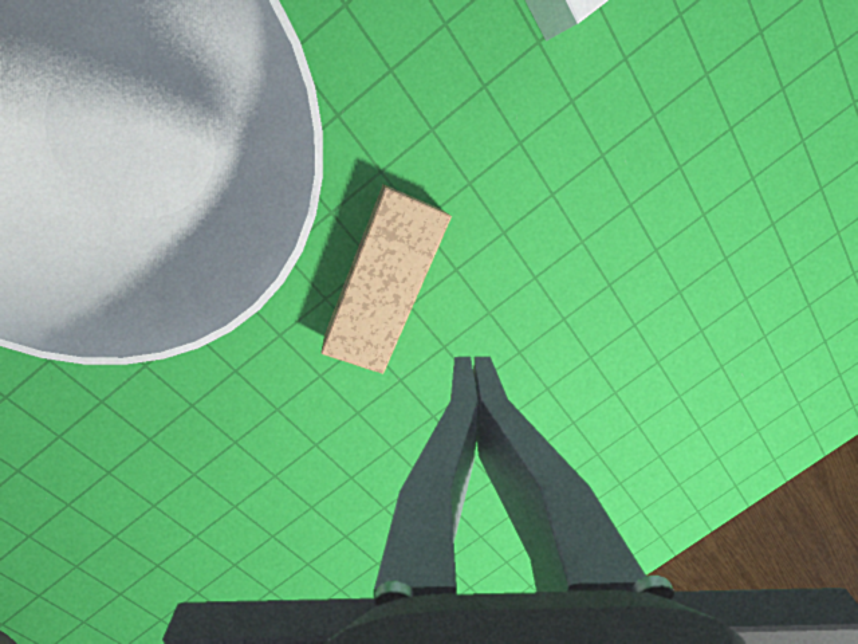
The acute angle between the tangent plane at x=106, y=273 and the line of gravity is 49 deg.
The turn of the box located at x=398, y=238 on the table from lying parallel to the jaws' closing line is 65 deg.
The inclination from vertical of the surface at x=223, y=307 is 22 deg.
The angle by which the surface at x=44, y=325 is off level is 69 deg.
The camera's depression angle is 69 deg.
